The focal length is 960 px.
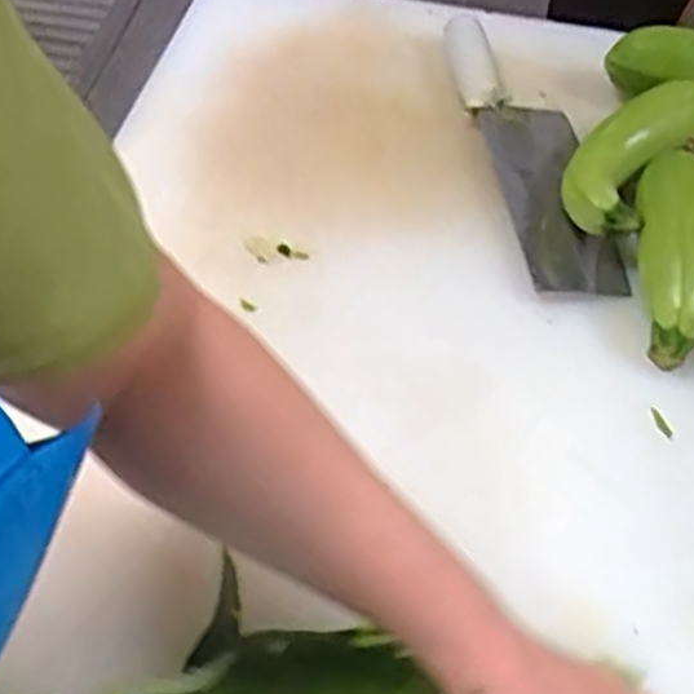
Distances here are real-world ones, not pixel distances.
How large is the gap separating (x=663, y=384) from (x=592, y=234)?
11.9 centimetres

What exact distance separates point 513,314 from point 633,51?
288mm

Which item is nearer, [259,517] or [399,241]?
[259,517]

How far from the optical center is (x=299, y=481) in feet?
1.33

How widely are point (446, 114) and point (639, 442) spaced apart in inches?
13.41

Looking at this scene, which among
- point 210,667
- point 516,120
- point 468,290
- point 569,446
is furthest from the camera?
point 516,120

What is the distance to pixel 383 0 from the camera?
910 mm

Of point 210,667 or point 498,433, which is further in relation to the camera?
point 498,433

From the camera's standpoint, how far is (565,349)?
0.60 metres

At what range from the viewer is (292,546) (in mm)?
412

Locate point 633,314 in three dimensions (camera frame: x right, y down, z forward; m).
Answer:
(0.189, -0.021, 0.622)

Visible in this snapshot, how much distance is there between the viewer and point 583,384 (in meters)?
0.59

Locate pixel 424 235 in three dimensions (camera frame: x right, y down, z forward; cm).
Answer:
(5.5, -7.8, 67.9)

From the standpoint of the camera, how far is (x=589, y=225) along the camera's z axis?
637 millimetres

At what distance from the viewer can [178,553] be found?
49.1 centimetres

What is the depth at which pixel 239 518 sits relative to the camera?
411 millimetres

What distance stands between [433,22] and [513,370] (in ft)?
1.31

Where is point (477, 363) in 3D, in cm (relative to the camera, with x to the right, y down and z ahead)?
(8.3, 1.1, 60.3)

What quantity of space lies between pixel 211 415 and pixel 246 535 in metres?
0.06

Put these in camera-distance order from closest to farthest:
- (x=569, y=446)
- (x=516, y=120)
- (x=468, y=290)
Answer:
(x=569, y=446) → (x=468, y=290) → (x=516, y=120)

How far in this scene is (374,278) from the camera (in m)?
0.67

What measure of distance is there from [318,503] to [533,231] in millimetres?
342

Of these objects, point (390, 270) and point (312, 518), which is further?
point (390, 270)
